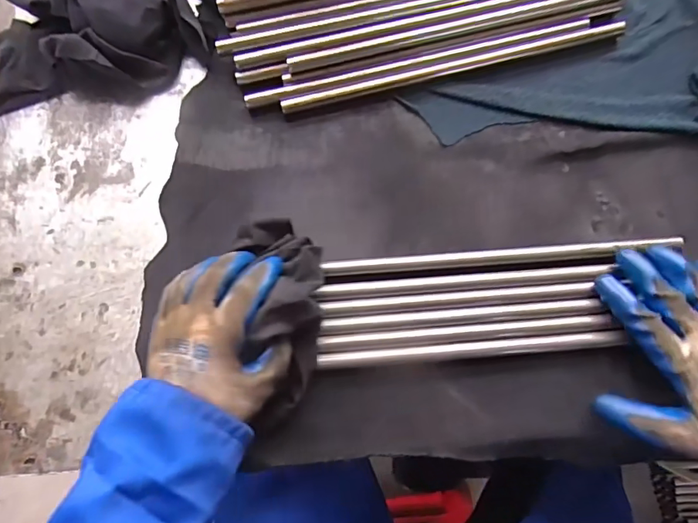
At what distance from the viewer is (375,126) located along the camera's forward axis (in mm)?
448

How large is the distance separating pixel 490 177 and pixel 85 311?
37.7 cm

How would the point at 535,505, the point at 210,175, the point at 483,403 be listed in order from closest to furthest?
the point at 483,403 < the point at 210,175 < the point at 535,505

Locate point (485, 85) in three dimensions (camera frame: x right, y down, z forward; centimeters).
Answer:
(13.4, -17.3, 45.6)

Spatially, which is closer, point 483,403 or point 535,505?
point 483,403

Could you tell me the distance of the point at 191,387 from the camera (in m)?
0.304

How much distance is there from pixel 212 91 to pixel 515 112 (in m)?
0.296

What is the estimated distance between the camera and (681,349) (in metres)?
0.343

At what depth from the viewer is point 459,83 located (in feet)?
1.493

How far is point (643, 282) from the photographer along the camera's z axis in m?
0.368

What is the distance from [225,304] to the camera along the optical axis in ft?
1.074

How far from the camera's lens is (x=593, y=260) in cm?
39.7

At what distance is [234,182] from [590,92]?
1.171 feet

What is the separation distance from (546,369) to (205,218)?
323 mm

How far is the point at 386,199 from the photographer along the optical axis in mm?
427

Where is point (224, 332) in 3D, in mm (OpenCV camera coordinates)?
(-84, 48, 315)

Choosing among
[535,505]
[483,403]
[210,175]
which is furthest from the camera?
[535,505]

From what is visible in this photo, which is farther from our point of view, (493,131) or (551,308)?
(493,131)

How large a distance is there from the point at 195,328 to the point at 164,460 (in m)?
0.083

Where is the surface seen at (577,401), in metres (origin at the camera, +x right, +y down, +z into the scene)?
(0.187, 0.115, 0.379)

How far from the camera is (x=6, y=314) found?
1.287ft

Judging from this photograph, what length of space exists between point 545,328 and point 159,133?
39.2 centimetres

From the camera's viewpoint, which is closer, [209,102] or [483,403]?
[483,403]
